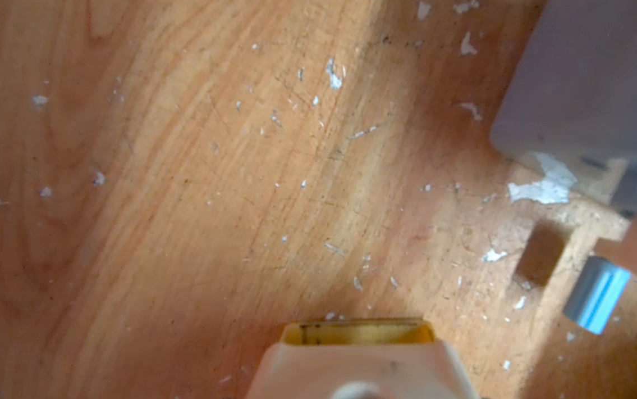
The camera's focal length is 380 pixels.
Looking at the surface at (496, 22) and the surface at (18, 358), the one further back is the surface at (18, 358).
The camera is separated from the surface at (139, 166) by thirteen centimetres.
The distance from the camera to the surface at (540, 347) is twelve centimetres.
The range from the camera to the surface at (629, 335) is twelve centimetres.
